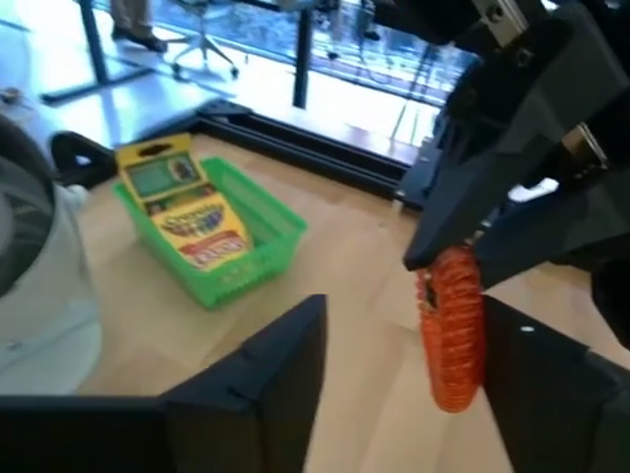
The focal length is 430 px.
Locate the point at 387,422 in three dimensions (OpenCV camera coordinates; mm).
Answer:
(54, 136, 305)

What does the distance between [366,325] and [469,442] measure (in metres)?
0.125

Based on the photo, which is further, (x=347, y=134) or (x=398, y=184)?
(x=347, y=134)

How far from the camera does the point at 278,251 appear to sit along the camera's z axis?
393 millimetres

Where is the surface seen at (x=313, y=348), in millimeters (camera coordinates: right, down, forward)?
(0, 22, 85)

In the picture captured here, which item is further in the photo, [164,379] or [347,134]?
[347,134]

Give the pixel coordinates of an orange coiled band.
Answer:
(452, 326)

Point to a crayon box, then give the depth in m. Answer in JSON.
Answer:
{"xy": [198, 225], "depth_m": 0.404}

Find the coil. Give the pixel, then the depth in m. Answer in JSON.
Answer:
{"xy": [446, 260], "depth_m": 0.104}

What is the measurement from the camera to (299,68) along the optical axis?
7.015 feet

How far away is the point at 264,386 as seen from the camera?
0.062 meters

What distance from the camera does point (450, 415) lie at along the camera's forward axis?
0.312 metres

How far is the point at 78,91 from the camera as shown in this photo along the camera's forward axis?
8.696ft

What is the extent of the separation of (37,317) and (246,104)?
47.9cm

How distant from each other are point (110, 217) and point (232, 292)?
17.4 cm

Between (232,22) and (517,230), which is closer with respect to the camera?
(517,230)

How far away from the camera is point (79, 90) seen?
2663 millimetres

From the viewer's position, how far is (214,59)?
3.334m

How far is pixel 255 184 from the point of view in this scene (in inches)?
17.37

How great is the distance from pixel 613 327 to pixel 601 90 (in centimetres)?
10.4
